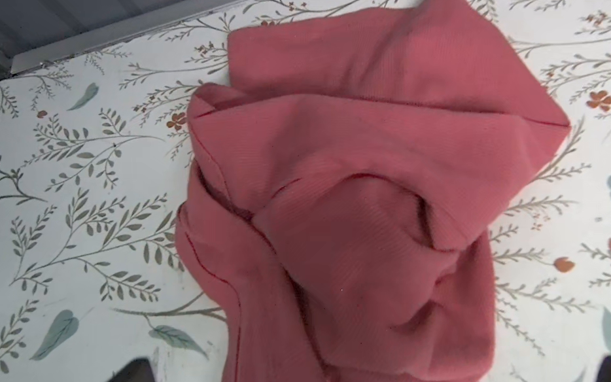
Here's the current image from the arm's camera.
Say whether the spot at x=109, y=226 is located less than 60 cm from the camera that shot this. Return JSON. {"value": true}
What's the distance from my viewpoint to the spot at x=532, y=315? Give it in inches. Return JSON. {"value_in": 8.6}
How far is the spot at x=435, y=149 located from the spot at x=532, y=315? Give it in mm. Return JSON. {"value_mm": 97}
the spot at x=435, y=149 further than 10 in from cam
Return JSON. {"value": false}
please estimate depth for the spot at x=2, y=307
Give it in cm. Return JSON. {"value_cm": 33.0}
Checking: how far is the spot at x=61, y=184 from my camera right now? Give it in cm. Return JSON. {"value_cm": 35.2}
